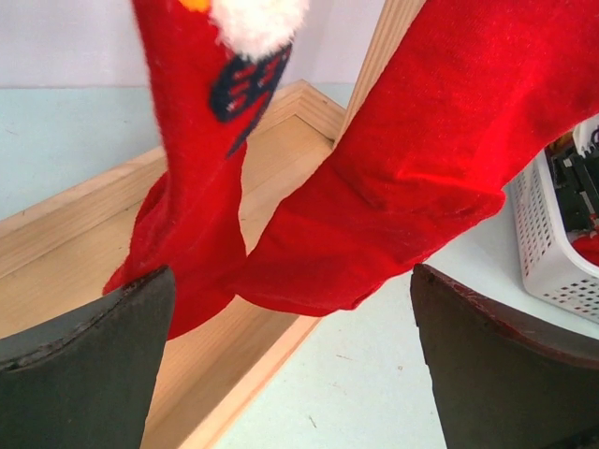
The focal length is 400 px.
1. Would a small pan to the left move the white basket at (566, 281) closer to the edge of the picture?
yes
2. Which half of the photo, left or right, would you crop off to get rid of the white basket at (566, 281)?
right
